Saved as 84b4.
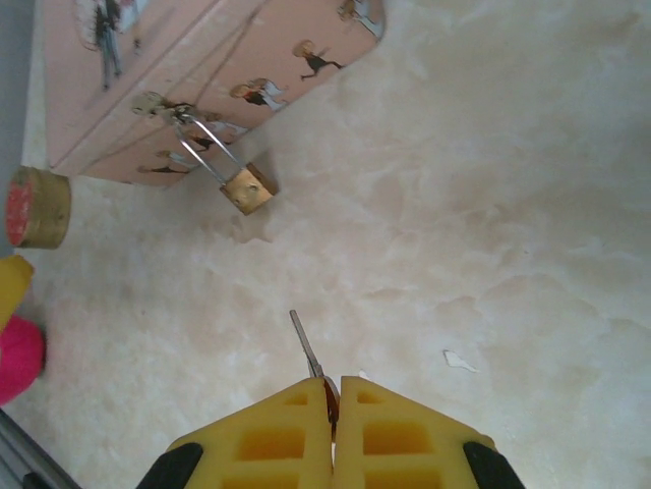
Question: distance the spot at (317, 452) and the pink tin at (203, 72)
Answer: 20.7 cm

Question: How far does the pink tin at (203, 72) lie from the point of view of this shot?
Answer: 21.3 cm

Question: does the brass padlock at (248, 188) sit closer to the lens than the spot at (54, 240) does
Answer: yes

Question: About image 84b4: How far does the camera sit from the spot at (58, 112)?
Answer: 28.4 cm

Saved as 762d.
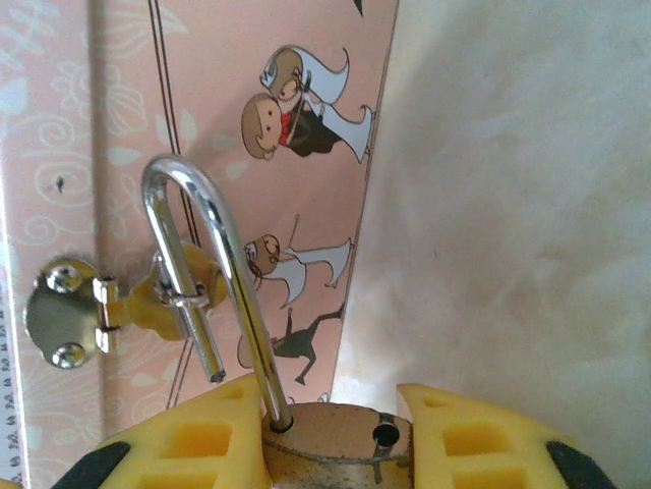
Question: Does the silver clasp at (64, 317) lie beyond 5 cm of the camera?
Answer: yes

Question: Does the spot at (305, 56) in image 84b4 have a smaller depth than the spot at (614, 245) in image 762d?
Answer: no

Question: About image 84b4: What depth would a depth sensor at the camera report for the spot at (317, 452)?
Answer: 6.1 cm

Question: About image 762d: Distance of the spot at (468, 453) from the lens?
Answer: 7.1 cm

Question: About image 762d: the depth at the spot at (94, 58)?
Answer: 6.5 cm

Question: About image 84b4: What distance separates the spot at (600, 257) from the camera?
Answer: 15.6 cm

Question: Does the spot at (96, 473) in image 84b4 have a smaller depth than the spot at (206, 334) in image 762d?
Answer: no

